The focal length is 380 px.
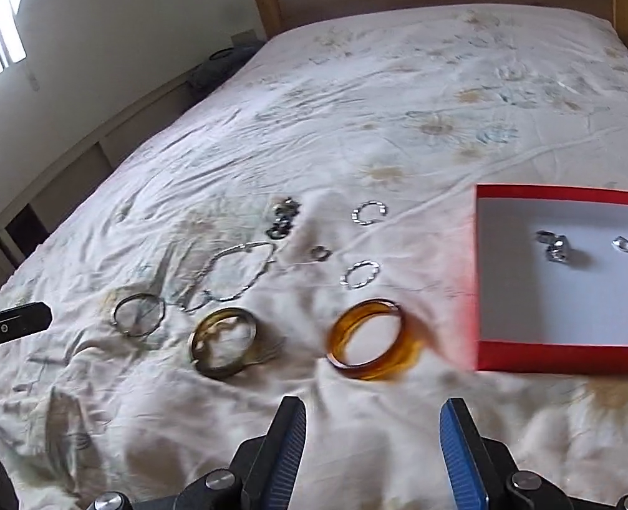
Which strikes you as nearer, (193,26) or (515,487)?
(515,487)

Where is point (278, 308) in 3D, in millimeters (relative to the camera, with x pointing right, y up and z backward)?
(-35, -51, -369)

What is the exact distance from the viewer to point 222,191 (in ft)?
2.020

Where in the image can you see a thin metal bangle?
(140, 313)

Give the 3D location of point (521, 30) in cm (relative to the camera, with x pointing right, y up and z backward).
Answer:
(68.4, 84.1, -106.1)

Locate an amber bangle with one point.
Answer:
(373, 343)

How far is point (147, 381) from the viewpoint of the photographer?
0.324 meters

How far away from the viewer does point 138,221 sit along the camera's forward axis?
0.670 m

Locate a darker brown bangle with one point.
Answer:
[224, 341]

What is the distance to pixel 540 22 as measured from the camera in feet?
3.447

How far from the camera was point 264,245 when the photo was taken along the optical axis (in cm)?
47.2

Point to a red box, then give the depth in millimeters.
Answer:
[588,277], 286 millimeters

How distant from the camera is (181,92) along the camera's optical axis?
1.969 meters

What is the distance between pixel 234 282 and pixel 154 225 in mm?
273

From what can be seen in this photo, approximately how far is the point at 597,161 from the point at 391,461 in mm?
463

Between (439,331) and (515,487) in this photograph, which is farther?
(439,331)

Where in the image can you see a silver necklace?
(232, 274)

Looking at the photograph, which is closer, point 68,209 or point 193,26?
point 68,209

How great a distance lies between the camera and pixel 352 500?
0.200m

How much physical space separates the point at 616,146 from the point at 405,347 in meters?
0.460

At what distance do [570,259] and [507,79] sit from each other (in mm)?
637

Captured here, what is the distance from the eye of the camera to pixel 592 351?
0.200 m
